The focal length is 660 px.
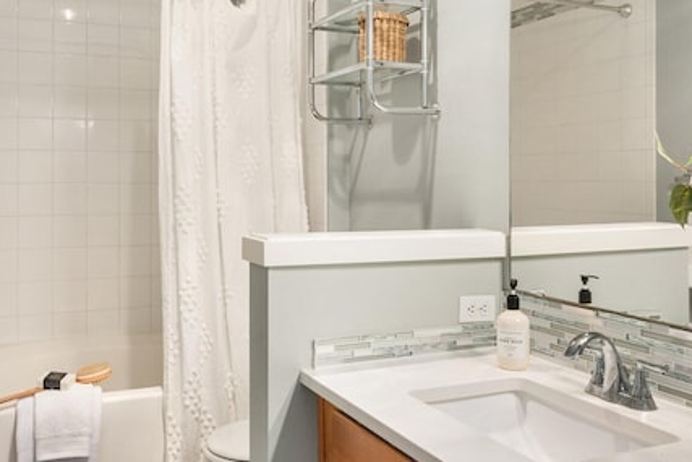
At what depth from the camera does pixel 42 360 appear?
3.07 metres

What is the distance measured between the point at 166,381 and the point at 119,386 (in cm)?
102

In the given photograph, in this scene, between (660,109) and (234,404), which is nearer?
(660,109)

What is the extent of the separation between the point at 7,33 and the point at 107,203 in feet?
3.15

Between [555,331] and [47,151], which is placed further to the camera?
[47,151]

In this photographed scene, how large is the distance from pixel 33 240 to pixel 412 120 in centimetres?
207

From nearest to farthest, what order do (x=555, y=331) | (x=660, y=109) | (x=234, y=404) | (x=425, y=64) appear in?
(x=660, y=109), (x=555, y=331), (x=425, y=64), (x=234, y=404)

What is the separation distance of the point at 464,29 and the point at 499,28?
0.49 ft

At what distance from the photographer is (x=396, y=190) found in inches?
88.5

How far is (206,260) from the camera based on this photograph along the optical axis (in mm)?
2369

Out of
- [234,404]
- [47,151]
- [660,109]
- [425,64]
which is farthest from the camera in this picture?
[47,151]

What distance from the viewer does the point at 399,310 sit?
166 cm

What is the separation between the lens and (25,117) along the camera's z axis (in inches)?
122

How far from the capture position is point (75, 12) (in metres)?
3.15

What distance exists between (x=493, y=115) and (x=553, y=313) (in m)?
0.55

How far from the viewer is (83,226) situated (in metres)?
3.26

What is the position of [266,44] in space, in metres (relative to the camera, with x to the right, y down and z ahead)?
(-0.30, -0.71, 2.44)

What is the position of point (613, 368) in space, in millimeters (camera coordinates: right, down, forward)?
(525, 270, 1371)

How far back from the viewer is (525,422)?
4.90ft

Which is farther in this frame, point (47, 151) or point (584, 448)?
point (47, 151)

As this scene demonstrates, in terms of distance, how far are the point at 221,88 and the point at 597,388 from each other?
1.58 m

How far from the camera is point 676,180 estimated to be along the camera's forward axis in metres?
1.32

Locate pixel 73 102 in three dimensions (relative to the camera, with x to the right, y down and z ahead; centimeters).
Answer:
(-138, -65, 320)
